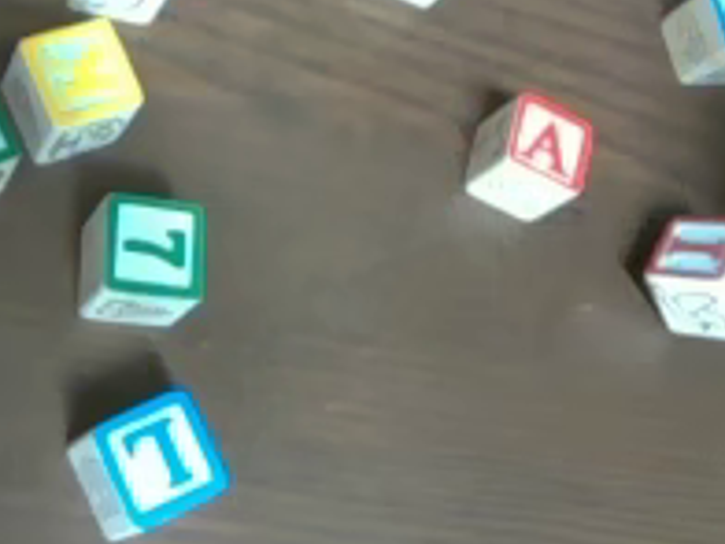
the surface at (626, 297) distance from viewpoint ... 45.2 cm
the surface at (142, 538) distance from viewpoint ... 35.0 cm
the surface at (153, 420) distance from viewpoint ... 32.8 cm
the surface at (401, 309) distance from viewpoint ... 41.0 cm
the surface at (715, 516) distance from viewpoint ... 44.1 cm
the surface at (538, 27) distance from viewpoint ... 47.3 cm
